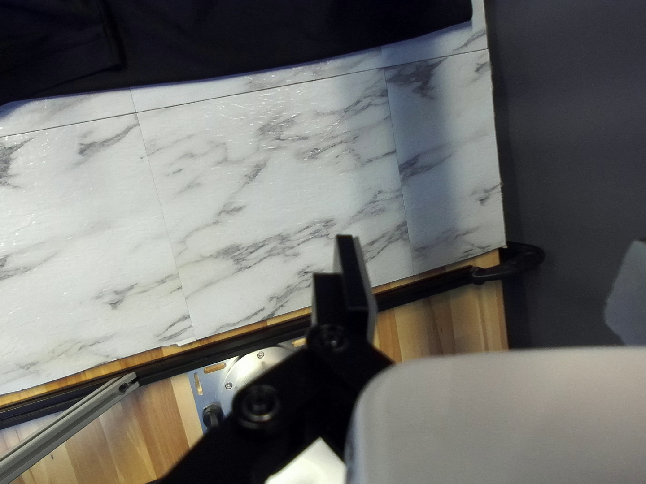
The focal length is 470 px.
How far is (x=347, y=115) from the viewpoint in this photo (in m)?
0.593

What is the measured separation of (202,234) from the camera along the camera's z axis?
55.4 centimetres

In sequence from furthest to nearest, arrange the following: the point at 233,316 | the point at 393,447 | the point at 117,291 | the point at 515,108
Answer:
the point at 515,108 → the point at 233,316 → the point at 117,291 → the point at 393,447

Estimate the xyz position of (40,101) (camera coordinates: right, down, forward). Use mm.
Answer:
(-294, -146, 472)

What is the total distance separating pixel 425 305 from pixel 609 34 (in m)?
0.386

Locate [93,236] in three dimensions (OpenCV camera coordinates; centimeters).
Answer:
(-25.7, -0.6, 51.2)

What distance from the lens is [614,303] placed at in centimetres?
15.6

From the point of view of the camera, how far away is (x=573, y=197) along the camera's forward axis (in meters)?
0.636

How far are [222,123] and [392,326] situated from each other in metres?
0.359

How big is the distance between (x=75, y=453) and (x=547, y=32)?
2.516 feet

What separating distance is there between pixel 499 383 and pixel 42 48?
21.02 inches

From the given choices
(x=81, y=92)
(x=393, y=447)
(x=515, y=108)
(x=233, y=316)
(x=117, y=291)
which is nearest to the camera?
(x=393, y=447)

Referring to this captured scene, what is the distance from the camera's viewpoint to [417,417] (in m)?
0.071

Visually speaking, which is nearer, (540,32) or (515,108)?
(540,32)

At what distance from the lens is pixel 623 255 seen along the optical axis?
602 mm

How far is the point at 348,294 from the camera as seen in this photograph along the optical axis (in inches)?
4.60

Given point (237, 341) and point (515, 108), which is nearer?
point (237, 341)

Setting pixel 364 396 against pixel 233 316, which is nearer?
pixel 364 396

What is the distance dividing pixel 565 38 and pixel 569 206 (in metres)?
0.207

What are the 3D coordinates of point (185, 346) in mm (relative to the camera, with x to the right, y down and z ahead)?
(-169, 128, 569)

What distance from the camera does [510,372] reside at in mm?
79

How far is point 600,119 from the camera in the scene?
57.6 cm

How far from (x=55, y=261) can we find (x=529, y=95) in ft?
2.039
